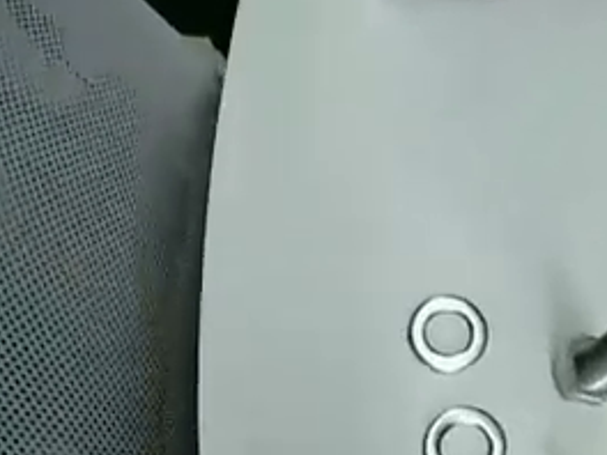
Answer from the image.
The 3D distance between the washers at (463, 444) and the surface at (173, 54) comes to 11.0 inches.
The 3D distance between the surface at (444, 194) and the surface at (226, 364) comes to 5.6 inches.
The 3D distance between the surface at (258, 407) and the surface at (256, 235) comes to 3.5 inches.
